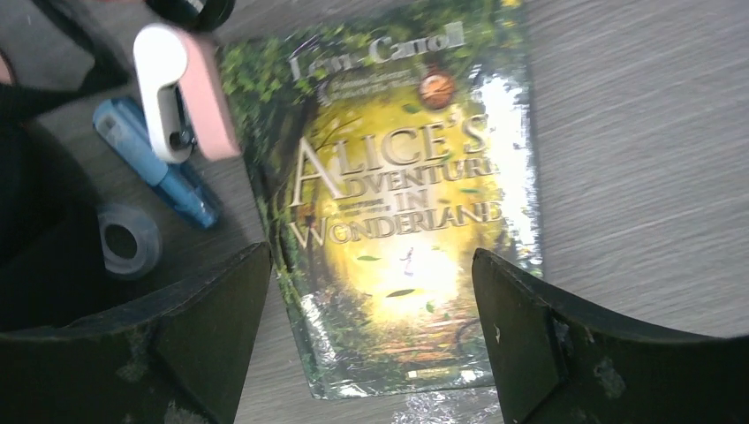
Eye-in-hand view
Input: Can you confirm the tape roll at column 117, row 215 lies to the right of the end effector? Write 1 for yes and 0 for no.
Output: 0
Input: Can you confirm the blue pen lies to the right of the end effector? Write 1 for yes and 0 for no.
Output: 0
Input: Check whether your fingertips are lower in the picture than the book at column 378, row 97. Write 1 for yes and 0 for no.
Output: 1
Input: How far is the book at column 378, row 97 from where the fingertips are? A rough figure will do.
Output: 83 millimetres
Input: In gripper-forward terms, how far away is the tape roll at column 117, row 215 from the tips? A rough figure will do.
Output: 63 millimetres
